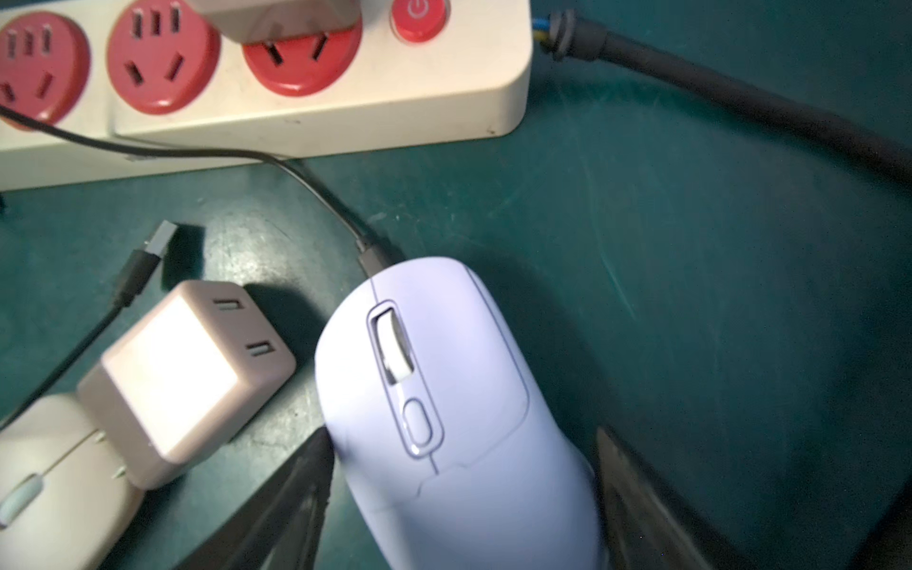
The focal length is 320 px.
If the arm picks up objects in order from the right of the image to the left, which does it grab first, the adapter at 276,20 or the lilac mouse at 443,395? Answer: the lilac mouse
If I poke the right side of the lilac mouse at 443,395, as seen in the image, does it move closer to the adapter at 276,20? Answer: yes
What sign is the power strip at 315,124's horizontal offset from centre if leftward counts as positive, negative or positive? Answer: positive
